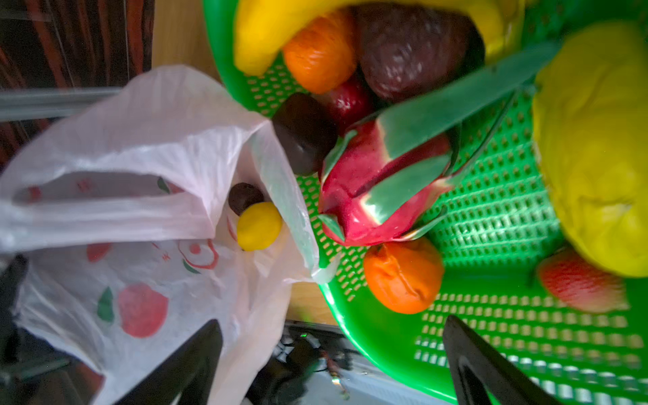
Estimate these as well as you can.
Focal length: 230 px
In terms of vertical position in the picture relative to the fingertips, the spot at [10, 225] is further up.
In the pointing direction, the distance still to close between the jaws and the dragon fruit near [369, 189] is 0.074 meters.
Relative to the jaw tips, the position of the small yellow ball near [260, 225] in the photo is higher.
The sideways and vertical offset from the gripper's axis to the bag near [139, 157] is 0.110 meters left and 0.049 meters up.
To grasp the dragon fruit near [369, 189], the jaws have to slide right.
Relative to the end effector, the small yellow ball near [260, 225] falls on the left.
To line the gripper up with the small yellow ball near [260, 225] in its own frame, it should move 0.119 meters left and 0.126 meters down.
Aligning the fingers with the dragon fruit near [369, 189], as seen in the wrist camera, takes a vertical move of 0.026 meters up.
